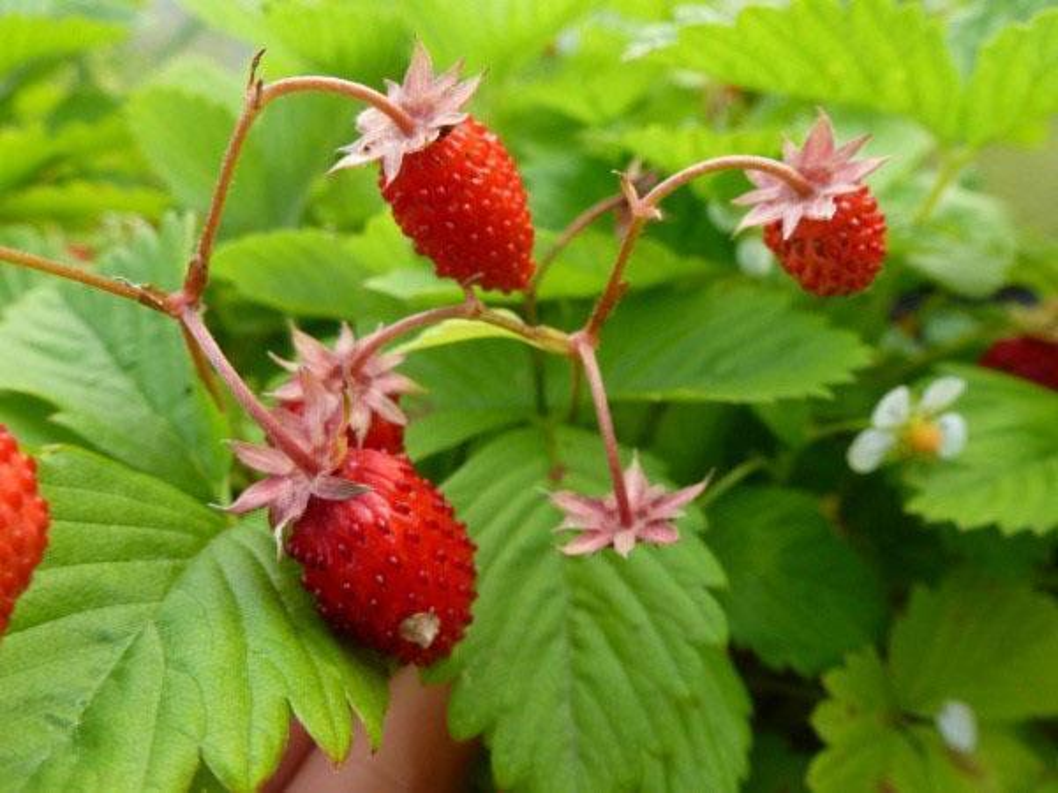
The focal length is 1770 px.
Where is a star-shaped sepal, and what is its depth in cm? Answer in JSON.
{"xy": [293, 473], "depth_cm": 14.0}
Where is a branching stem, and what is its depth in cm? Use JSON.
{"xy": [603, 422], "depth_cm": 14.6}
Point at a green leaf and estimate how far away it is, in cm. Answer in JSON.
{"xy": [723, 349], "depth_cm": 19.0}
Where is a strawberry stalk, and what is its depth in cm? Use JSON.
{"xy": [240, 136], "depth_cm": 13.9}
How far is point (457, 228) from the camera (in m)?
0.148
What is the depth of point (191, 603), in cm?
14.2
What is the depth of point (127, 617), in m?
0.140
